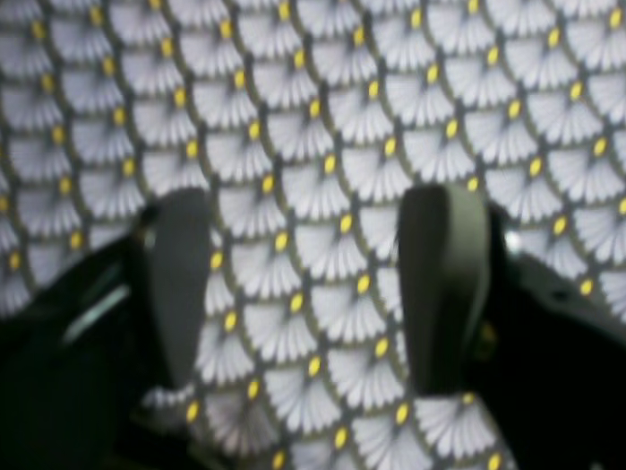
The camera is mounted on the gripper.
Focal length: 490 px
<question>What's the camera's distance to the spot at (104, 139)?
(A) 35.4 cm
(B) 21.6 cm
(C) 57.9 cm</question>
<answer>B</answer>
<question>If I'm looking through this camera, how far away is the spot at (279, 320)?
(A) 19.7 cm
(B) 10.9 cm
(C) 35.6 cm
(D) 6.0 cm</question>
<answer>A</answer>
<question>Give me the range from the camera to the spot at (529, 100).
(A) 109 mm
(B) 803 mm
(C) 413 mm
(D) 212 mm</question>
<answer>D</answer>
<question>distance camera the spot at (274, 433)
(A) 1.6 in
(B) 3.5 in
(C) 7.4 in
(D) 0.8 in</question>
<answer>C</answer>
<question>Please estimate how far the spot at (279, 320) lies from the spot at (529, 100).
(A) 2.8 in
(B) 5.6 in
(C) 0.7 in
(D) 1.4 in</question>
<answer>B</answer>
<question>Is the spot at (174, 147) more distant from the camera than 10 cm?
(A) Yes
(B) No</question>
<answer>A</answer>
